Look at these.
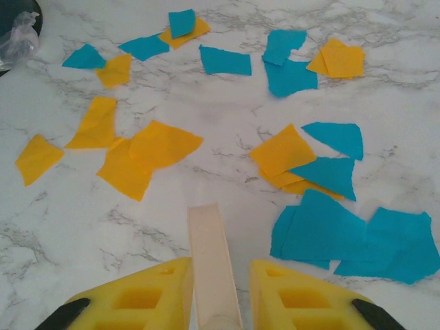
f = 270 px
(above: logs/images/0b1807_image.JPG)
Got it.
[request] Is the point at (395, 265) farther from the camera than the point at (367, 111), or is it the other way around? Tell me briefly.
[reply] The point at (367, 111).
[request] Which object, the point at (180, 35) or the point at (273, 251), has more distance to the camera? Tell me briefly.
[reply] the point at (180, 35)
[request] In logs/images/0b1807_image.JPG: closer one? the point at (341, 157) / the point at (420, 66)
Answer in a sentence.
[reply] The point at (341, 157) is closer to the camera.
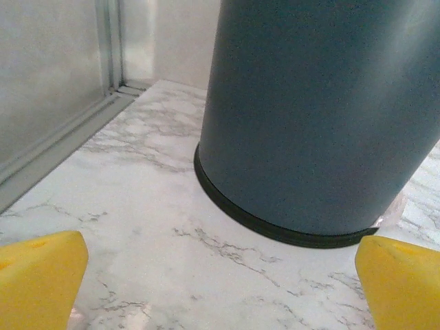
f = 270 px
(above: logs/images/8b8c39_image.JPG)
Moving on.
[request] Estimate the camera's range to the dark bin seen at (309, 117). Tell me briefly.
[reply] Roughly 0.184 metres.
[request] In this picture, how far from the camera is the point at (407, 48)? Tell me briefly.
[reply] Depth: 0.147 metres.
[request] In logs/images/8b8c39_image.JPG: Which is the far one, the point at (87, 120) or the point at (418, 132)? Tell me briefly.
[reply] Looks like the point at (87, 120).
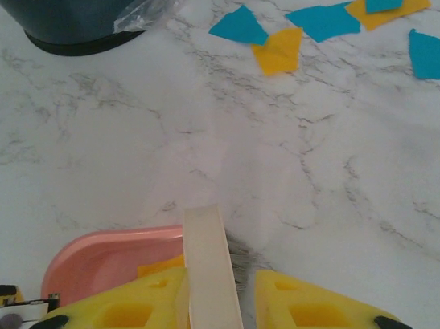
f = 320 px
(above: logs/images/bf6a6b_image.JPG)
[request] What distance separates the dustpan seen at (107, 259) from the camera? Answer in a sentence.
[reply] It's roughly 0.254 metres from the lens.
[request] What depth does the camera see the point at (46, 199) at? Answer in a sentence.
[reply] I'd say 0.301 metres.
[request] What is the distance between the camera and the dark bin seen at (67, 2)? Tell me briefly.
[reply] Somewhere near 0.302 metres.
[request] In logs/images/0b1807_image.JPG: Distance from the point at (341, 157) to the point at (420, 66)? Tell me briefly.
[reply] About 0.168 metres apart.
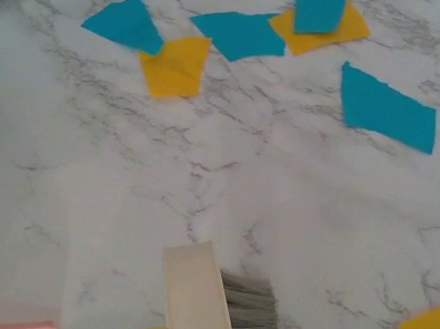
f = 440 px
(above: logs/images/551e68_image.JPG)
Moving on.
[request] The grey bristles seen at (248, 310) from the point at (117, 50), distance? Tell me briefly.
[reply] Somewhere around 0.201 metres.
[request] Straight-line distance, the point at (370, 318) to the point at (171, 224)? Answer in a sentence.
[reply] That's roughly 0.122 metres.
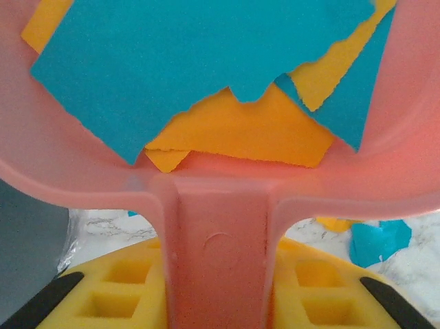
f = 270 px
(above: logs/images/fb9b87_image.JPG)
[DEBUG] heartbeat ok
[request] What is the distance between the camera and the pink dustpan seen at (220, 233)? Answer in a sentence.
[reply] It's about 0.065 metres away.
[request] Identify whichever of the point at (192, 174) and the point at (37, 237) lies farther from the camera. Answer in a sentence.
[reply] The point at (37, 237) is more distant.
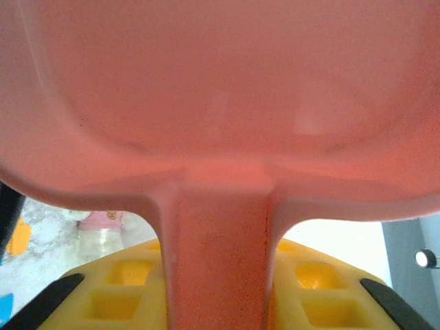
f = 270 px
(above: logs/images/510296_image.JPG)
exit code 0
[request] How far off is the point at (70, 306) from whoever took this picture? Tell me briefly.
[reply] 0.061 metres, roughly.
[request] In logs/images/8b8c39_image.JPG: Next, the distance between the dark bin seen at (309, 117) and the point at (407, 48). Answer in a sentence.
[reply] I'd say 0.064 metres.
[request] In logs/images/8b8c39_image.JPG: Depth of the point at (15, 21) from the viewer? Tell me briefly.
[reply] Somewhere near 0.284 metres.
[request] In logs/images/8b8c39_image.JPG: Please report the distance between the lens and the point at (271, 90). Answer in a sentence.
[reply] Its depth is about 0.189 metres.
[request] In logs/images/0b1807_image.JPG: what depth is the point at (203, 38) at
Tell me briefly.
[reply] Maybe 0.372 metres.
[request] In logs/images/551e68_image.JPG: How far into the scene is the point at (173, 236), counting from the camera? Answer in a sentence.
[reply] The depth is 0.253 metres.
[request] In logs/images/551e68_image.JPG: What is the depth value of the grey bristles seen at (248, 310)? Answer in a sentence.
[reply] It's about 0.233 metres away.
